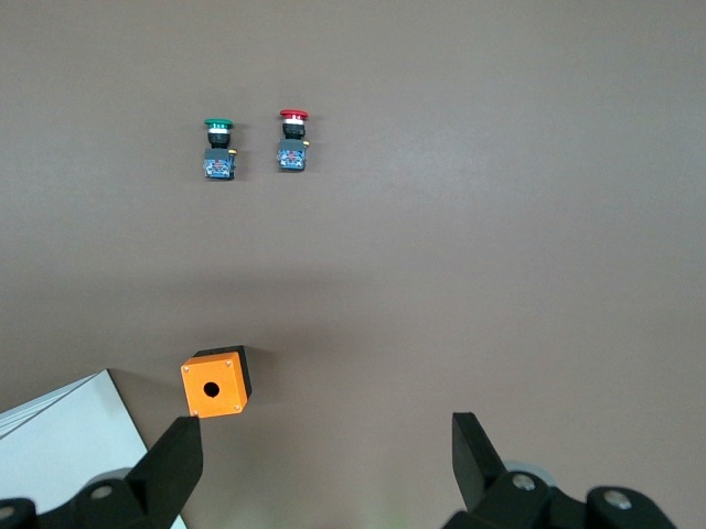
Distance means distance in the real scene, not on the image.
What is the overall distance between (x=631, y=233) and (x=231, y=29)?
2.080 ft

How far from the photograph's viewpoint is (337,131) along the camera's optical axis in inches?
23.42

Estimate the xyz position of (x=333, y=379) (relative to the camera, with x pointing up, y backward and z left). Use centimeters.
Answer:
(-17.1, -64.4, 3.3)

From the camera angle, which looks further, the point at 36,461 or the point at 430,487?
the point at 430,487

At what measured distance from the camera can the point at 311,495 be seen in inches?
26.41

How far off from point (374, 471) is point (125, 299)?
1.511 feet

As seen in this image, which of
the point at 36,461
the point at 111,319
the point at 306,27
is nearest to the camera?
the point at 36,461

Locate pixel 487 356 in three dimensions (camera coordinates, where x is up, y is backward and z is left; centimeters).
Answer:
(-13.6, -64.0, -19.7)

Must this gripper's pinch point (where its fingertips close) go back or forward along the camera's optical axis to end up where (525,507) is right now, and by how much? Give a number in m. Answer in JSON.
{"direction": "back", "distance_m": 0.069}

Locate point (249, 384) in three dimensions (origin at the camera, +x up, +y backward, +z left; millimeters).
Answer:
(-177, -640, 159)

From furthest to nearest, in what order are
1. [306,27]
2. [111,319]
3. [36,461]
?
1. [111,319]
2. [306,27]
3. [36,461]

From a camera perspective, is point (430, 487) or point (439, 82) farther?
point (430, 487)

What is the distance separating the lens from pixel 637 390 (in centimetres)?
64.8

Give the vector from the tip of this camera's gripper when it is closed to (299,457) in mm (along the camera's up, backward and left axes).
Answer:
(-239, -498, 76)

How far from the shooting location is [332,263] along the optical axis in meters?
0.620

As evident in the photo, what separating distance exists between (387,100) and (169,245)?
372mm

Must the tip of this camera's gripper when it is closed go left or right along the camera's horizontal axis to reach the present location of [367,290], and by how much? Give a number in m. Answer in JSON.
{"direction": "right", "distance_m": 0.029}

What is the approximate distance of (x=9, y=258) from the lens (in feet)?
2.020

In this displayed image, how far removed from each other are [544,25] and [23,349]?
0.883 m

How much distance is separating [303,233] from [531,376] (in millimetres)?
404

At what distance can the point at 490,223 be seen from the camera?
2.011ft

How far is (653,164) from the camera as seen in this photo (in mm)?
602

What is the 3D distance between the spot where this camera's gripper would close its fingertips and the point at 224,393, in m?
0.463

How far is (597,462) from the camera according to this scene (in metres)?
0.665

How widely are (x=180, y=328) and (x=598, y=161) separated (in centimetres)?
65.3

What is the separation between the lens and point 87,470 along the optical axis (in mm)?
523

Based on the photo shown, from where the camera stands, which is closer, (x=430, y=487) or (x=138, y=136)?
(x=138, y=136)
